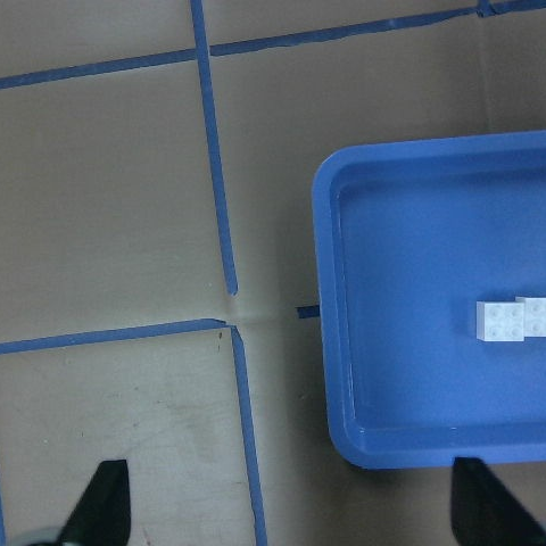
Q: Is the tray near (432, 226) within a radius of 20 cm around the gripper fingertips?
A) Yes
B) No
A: B)
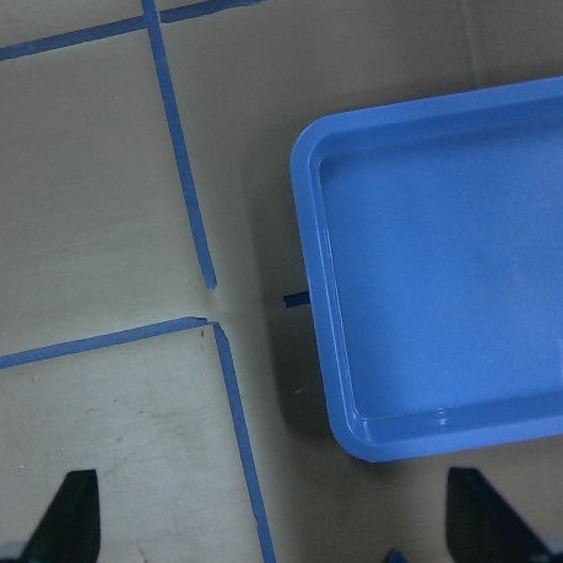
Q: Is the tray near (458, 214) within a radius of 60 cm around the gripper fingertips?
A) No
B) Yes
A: B)
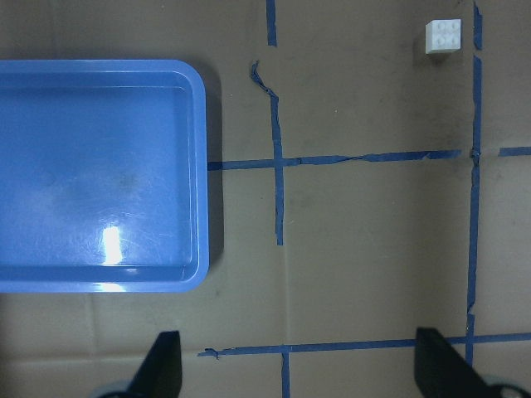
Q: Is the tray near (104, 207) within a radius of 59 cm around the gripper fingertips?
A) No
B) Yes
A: B)
